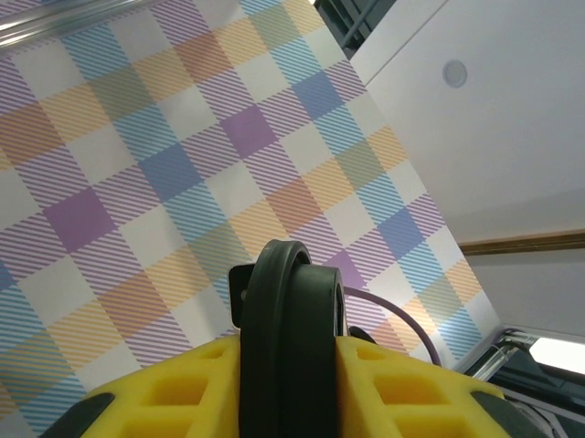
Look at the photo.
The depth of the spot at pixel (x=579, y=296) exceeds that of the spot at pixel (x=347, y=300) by 111.6 cm.
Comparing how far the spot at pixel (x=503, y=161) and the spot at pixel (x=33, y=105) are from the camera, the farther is the spot at pixel (x=503, y=161).
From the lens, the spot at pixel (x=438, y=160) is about 218.0 cm away.
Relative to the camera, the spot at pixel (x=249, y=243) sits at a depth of 69.6 cm.
